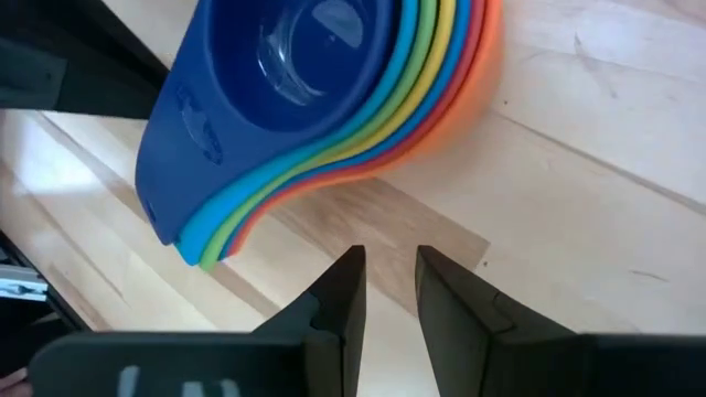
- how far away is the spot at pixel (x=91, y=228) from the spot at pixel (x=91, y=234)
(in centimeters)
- 0.5 centimeters.
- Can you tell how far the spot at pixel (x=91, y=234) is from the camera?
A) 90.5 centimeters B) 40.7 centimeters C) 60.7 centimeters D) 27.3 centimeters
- D)
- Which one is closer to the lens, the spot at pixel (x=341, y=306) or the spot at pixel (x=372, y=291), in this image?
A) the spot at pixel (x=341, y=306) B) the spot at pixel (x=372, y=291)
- A)
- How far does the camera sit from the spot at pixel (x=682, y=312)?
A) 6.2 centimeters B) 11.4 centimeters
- B)
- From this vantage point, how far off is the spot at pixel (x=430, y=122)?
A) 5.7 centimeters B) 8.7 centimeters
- B)
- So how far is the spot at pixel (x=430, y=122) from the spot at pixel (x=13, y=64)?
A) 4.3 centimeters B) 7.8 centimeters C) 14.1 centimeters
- C)
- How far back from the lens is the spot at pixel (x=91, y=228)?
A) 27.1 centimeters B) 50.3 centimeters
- A)
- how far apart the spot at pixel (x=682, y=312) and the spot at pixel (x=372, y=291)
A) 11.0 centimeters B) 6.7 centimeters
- A)
